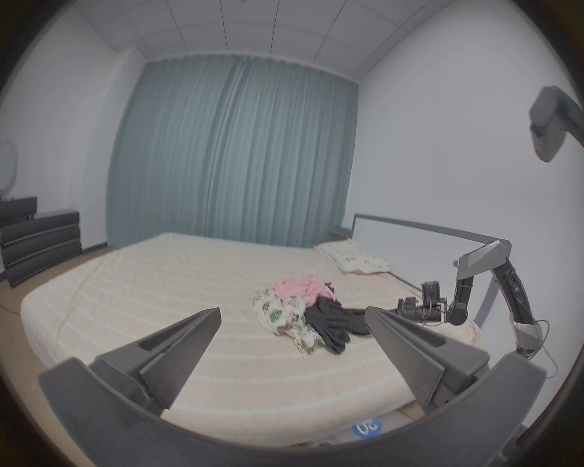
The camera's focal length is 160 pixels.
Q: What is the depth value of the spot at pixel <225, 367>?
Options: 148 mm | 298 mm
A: 298 mm
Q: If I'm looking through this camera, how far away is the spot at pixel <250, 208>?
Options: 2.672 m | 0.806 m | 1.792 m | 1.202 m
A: 1.792 m
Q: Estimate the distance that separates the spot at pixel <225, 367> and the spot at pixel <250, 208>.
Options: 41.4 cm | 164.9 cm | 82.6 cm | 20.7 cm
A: 164.9 cm
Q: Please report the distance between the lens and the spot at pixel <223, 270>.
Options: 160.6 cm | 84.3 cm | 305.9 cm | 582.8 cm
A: 84.3 cm
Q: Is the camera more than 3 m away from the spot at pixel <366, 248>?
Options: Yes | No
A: No
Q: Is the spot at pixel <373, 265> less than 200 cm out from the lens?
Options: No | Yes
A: Yes
